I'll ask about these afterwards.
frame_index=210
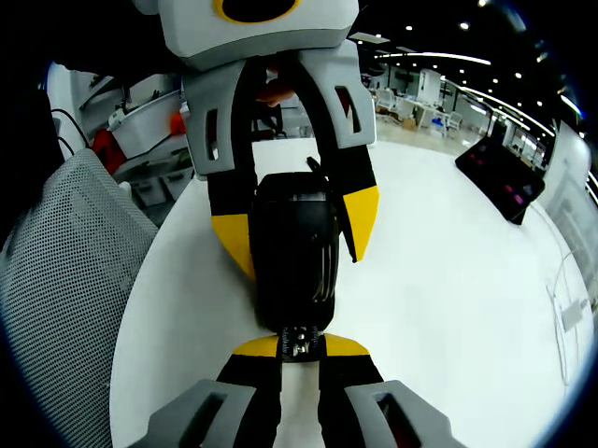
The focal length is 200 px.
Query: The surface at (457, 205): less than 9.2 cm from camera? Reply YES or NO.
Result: NO
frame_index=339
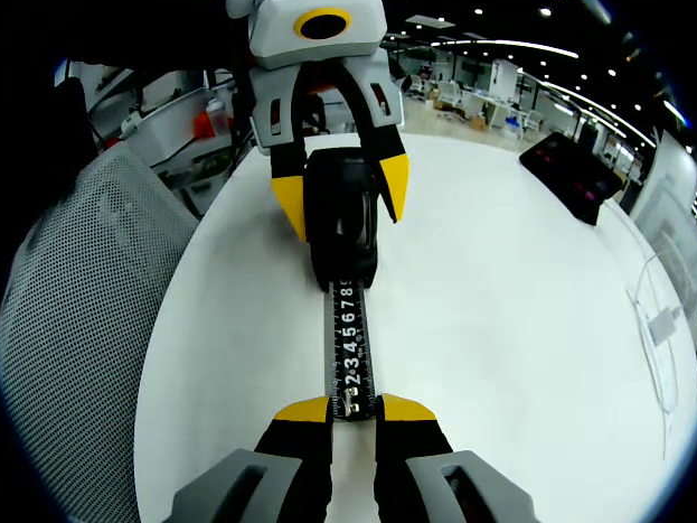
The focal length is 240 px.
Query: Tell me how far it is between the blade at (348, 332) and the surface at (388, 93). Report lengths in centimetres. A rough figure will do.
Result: 16 cm
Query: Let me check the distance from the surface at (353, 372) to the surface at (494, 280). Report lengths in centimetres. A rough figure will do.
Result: 14 cm
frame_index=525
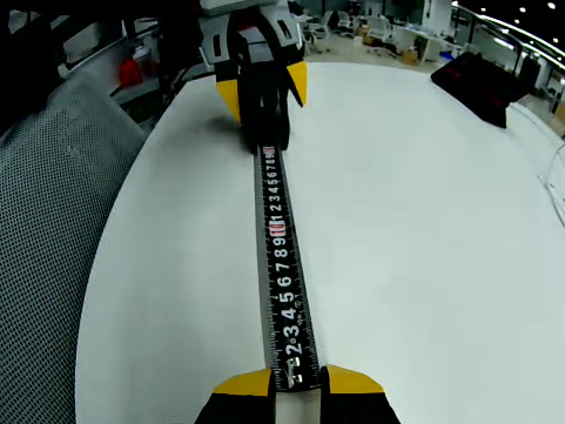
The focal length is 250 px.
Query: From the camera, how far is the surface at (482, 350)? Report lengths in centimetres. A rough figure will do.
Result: 10 cm
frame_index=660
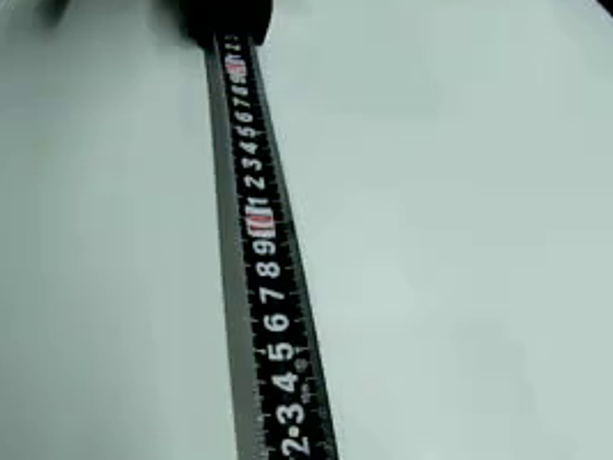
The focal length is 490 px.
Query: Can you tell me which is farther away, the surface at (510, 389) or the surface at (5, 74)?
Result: the surface at (5, 74)
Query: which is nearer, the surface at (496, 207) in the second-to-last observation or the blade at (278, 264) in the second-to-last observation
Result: the blade at (278, 264) in the second-to-last observation
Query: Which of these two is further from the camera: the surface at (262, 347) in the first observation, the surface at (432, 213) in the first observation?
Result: the surface at (432, 213) in the first observation
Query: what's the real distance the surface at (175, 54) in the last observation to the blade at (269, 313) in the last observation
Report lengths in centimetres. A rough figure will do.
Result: 15 cm
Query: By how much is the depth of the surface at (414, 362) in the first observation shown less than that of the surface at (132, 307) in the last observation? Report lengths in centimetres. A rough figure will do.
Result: 6 cm
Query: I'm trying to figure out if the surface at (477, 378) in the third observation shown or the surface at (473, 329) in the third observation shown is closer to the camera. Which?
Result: the surface at (477, 378) in the third observation shown
